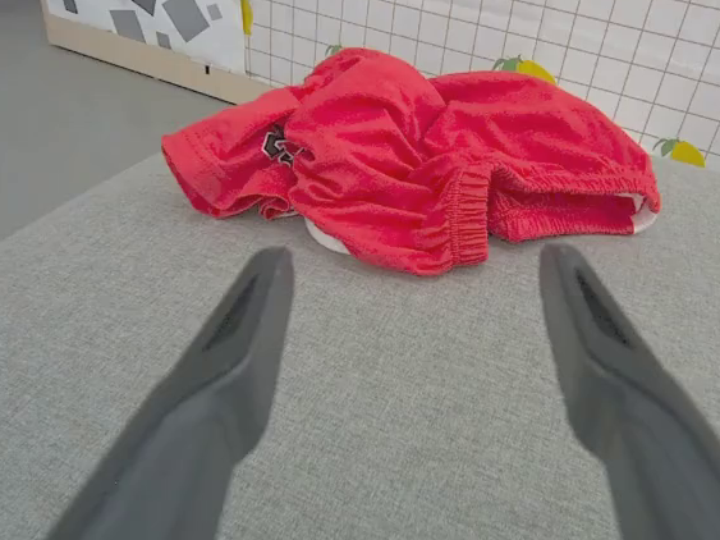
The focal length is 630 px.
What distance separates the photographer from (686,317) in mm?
299

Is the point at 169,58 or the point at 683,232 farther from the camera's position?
the point at 169,58

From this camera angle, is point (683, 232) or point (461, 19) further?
point (461, 19)

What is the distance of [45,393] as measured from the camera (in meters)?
0.262

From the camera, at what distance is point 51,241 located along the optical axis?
34.9cm

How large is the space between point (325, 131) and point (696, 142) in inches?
30.66

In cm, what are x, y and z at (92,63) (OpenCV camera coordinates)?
(-60.2, -46.9, 139.8)

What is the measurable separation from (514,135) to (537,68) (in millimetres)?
647

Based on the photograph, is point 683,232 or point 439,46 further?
point 439,46

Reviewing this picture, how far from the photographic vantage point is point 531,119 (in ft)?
1.168

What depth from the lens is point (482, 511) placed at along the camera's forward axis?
0.740 feet

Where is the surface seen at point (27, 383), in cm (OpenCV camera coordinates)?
(-13.7, 4.6, 26.6)

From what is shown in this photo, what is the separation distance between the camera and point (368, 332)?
286 mm

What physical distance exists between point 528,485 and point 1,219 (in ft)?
3.119

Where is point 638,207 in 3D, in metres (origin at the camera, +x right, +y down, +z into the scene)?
(0.161, -0.036, 0.348)

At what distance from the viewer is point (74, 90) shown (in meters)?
1.287

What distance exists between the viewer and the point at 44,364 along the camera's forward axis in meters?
0.273

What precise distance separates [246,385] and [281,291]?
2.1cm

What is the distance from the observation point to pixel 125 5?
49.47 inches

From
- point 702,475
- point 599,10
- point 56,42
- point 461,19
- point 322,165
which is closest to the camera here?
point 702,475

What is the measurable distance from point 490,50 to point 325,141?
73.5 centimetres

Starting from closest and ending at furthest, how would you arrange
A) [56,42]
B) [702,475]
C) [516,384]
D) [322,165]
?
[702,475] < [516,384] < [322,165] < [56,42]

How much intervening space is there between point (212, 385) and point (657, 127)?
3.200 feet
